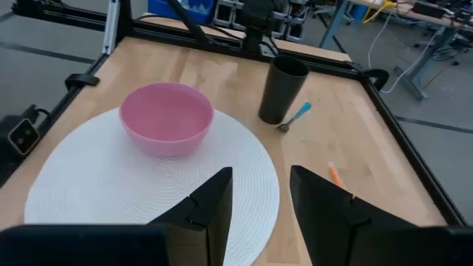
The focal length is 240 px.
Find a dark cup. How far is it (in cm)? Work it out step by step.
Pixel: (286, 88)
Edges: (263, 120), (294, 58)
Span in pixels = sqrt((294 - 263)**2 + (120 - 58)**2) = 69 px
Actual span ~ 14.0 cm
Distance from the camera = focal length * actual span / span in pixels = 240 * 14.0 / 69 = 48.7 cm
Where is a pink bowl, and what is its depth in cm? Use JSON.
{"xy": [166, 110], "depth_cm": 45.4}
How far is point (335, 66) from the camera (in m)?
0.760
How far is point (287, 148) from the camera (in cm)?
48.4
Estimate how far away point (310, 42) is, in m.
2.956
